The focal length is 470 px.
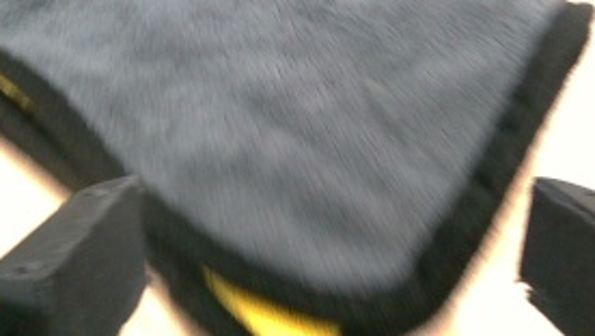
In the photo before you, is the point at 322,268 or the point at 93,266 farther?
the point at 322,268

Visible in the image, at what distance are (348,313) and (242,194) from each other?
0.048 meters

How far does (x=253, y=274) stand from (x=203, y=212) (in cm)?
2.6

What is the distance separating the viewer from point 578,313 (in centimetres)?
7.8

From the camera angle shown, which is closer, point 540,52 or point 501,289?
point 501,289

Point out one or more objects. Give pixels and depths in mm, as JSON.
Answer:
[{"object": "cloth", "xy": [268, 108], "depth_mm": 165}]

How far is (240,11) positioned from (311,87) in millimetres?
50

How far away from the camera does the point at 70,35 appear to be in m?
0.189

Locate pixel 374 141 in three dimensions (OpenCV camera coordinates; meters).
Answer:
(0.025, -0.009, 0.156)

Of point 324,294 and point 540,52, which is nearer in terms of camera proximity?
point 324,294

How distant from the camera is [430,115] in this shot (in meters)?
0.162

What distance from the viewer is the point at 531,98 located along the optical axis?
0.164 meters

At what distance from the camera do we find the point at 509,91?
16.5cm

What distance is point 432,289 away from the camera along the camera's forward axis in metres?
0.131

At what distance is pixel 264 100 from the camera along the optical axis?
167mm

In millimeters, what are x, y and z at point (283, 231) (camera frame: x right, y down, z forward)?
(-4, 19, 140)

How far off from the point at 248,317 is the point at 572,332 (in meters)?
0.078

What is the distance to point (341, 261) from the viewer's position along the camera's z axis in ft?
0.441
